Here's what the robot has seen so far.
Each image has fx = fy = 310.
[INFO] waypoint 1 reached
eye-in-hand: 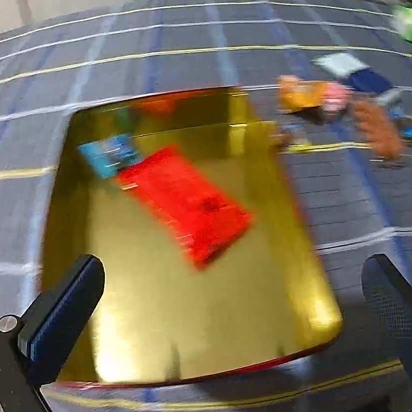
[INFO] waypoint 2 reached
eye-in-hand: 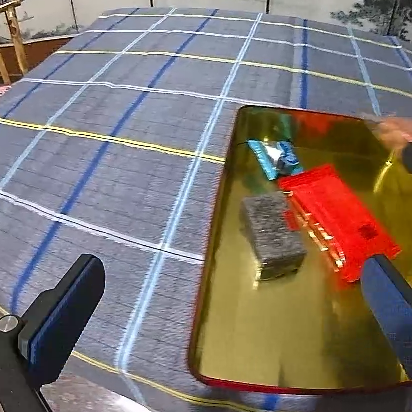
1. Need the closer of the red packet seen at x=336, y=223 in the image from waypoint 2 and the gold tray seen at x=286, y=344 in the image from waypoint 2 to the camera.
gold tray
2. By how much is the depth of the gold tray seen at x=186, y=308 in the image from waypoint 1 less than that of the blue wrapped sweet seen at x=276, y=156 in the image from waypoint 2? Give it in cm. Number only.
7.9
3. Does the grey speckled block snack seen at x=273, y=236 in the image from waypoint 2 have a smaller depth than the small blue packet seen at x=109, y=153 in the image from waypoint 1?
yes
